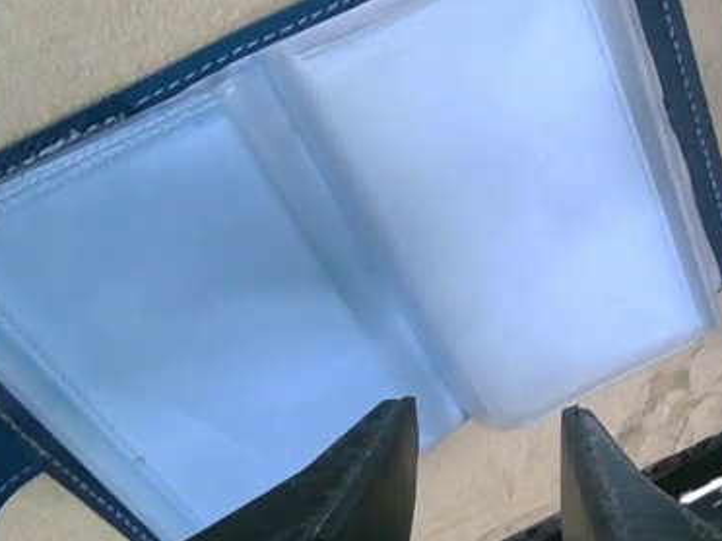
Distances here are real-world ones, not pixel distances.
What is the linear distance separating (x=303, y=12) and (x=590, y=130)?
57mm

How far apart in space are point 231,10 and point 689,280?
10.5cm

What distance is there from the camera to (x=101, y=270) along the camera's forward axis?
16.2 centimetres

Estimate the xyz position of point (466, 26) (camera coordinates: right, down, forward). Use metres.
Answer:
(0.019, -0.044, 0.149)

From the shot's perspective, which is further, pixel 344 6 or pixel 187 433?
pixel 187 433

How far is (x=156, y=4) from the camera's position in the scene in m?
0.151

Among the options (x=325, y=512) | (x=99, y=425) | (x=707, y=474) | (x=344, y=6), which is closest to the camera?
(x=325, y=512)

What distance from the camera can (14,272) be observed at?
159 mm

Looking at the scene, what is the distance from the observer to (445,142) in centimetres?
15.7

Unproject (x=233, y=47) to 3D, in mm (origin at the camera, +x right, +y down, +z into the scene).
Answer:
(-21, -39, 154)

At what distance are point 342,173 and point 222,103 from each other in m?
0.024

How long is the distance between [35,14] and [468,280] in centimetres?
8.9

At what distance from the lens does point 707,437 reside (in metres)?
0.225

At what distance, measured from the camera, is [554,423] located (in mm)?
212

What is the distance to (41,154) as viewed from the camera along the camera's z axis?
15.7cm

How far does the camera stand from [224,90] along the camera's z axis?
0.152 m

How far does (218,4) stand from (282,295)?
0.180 feet

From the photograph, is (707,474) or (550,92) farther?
(707,474)

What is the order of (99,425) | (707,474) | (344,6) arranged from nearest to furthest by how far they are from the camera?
1. (344,6)
2. (99,425)
3. (707,474)

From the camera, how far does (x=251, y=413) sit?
0.597ft

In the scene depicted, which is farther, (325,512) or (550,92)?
(550,92)

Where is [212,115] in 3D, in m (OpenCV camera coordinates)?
(-0.025, -0.027, 0.152)
